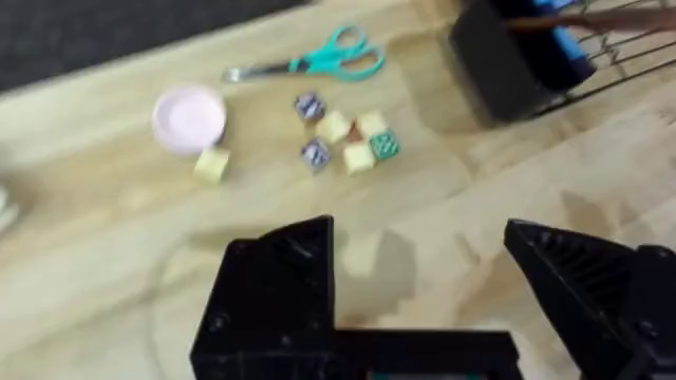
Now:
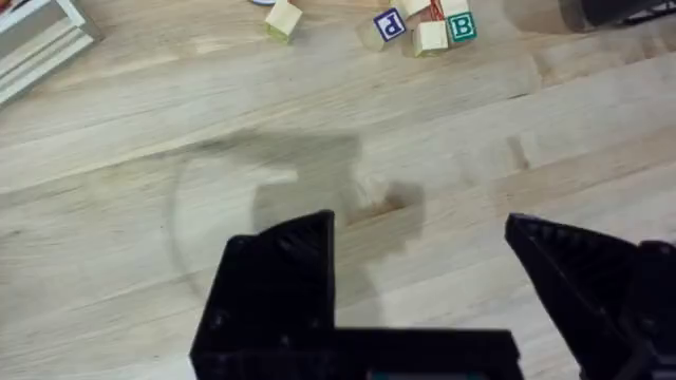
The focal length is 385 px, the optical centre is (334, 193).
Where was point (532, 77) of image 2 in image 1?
[463, 176]
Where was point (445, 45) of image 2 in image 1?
[372, 162]
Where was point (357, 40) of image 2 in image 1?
[289, 171]
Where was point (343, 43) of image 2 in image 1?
[277, 175]
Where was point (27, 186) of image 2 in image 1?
out of view
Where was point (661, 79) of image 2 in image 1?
[580, 158]
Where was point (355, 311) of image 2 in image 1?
out of view
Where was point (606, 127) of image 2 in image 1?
[544, 209]
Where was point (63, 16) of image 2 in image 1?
out of view
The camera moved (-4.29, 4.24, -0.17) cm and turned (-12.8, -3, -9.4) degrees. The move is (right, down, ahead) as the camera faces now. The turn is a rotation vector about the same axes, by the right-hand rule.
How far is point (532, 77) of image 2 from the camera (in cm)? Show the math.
Match in image 1: (463, 176)
Lens distortion: small
Corrected for the turn = (463, 176) rotated by (12.8, 3, 9.4) degrees = (498, 111)
Shift in x = 498 - 532 = -34 px
Pixels from centre = 498 - 334 = 164 px
Depth = (focal length * move right - pixels from centre * move ahead) / shift = (385 * (-4.29) - 164 * (-0.17)) / (-34) = (-1651.65 - (-27.88)) / (-34) = -1623.77 / (-34) = 47.8 cm
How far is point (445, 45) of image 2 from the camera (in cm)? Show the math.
Match in image 1: (372, 162)
Lens distortion: small
Corrected for the turn = (372, 162) rotated by (12.8, 3, 9.4) degrees = (407, 81)
Shift in x = 407 - 445 = -38 px
Pixels from centre = 407 - 334 = 73 px
Depth = (focal length * move right - pixels from centre * move ahead) / shift = (385 * (-4.29) - 73 * (-0.17)) / (-38) = (-1651.65 - (-12.41)) / (-38) = -1639.24 / (-38) = 43.1 cm
